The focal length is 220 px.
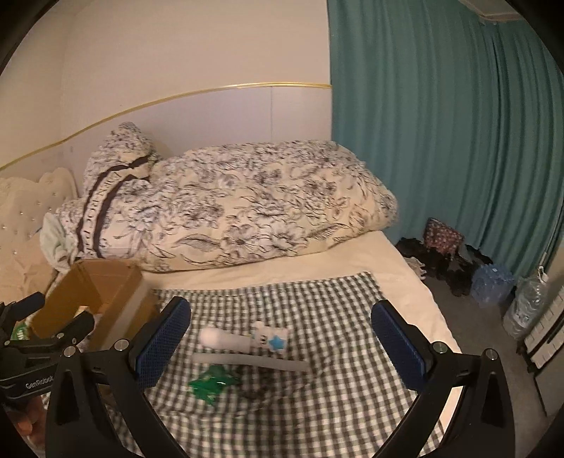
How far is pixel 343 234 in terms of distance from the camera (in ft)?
2.043

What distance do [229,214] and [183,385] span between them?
0.439 m

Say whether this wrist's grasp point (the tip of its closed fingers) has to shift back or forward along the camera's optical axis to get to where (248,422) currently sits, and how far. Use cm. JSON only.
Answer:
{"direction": "forward", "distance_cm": 11.1}

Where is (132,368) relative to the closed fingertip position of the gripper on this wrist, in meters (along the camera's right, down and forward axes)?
(-0.053, 0.009, -0.078)

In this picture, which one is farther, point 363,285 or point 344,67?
point 344,67

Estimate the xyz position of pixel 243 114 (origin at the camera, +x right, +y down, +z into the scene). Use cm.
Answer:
(-20.9, -67.0, 105.0)

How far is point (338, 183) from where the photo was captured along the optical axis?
673 mm

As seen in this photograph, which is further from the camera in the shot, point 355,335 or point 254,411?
point 355,335

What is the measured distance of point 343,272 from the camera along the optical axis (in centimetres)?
54.0

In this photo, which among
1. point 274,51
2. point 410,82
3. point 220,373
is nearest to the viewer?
point 220,373

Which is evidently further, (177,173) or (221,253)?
(177,173)

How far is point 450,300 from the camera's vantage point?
1.113m

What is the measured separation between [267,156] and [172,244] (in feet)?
1.507

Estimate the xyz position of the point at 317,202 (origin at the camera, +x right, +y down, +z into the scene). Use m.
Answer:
(0.105, -0.101, 0.629)

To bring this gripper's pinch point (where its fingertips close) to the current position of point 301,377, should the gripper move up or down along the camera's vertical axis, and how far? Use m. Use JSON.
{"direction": "down", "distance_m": 0.202}

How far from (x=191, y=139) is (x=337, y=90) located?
0.883 metres

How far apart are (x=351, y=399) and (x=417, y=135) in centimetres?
150.9

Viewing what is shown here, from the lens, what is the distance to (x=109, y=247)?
1.606 ft

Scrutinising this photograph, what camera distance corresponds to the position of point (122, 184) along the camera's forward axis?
1.873ft

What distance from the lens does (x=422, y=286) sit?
0.460 meters

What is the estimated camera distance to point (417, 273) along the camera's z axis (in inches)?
52.40

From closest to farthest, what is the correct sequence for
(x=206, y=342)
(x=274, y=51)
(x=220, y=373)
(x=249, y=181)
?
(x=220, y=373) → (x=206, y=342) → (x=249, y=181) → (x=274, y=51)

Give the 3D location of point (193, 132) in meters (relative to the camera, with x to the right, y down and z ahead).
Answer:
(-0.507, -0.598, 1.077)

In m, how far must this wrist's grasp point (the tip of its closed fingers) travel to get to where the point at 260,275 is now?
0.435

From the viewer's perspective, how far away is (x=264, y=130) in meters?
1.101

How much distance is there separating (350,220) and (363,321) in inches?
12.66

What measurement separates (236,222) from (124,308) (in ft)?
1.178
